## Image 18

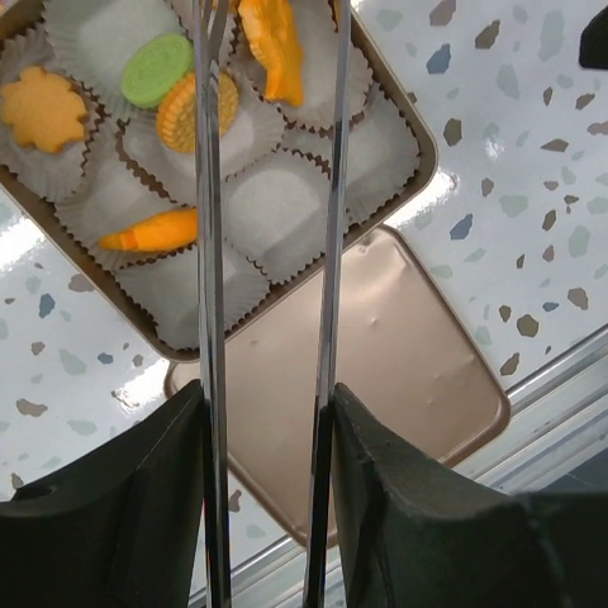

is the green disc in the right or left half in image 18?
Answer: left
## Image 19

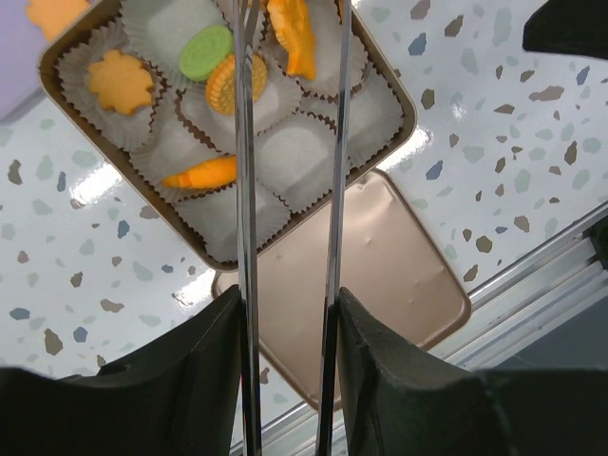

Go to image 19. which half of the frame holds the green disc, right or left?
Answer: left
